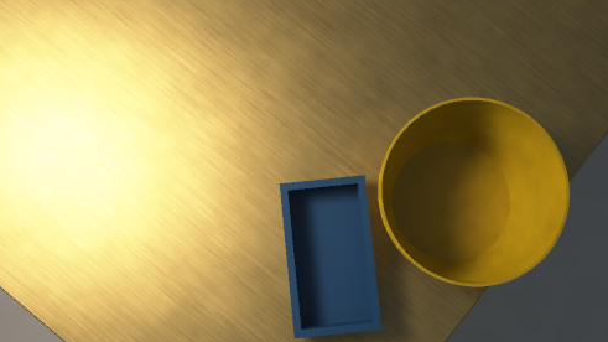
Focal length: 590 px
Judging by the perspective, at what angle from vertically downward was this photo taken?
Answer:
Approx. 9°.
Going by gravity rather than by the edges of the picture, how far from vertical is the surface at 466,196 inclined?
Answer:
Approx. 90°.
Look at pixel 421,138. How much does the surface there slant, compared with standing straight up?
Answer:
Approx. 18°.
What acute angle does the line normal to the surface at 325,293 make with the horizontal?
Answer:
Approx. 90°.
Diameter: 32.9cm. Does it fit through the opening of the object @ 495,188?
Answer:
No.
